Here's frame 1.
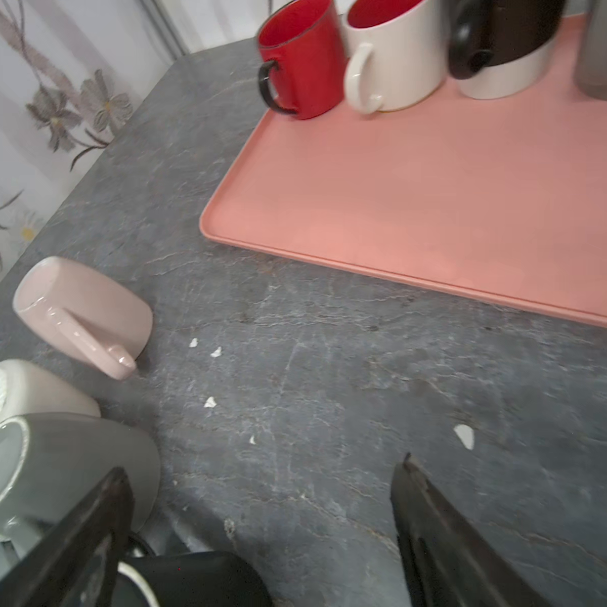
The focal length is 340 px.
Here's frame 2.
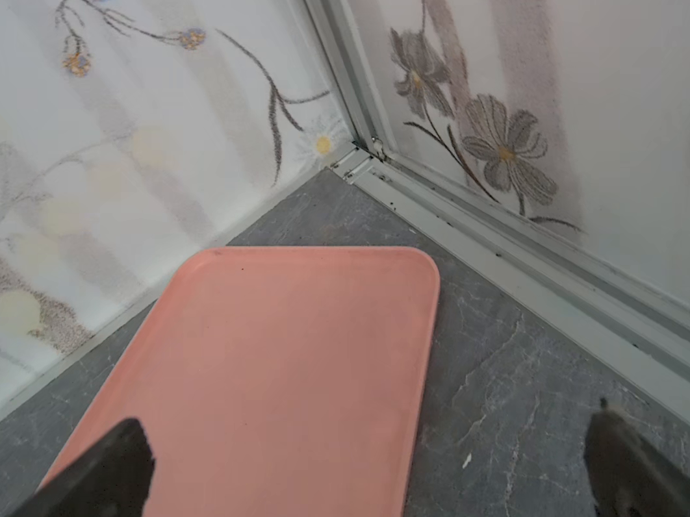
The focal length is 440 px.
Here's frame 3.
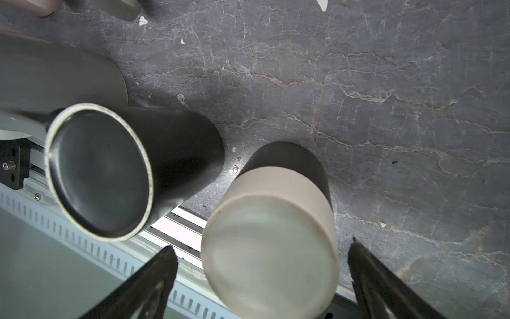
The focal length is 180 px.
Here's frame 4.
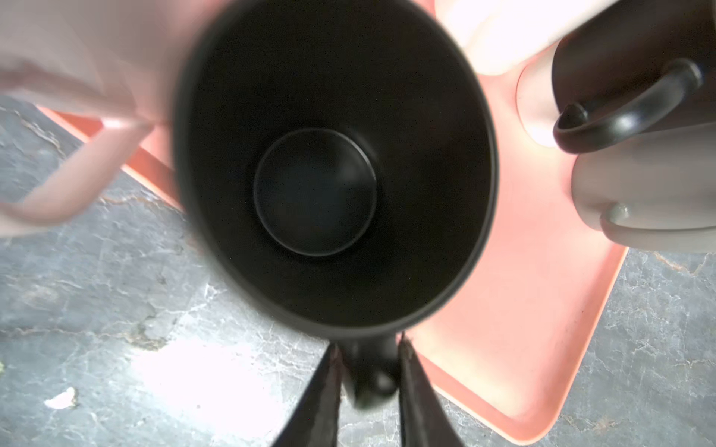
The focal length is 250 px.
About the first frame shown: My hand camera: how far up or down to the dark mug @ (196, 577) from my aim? down by 10.1 centimetres
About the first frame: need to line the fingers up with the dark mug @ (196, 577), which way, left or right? left
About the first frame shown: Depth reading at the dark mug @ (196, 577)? 16.4 centimetres
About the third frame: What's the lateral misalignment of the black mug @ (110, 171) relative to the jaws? left by 8.9 centimetres
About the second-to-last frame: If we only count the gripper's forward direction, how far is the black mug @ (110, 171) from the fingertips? 3.1 centimetres
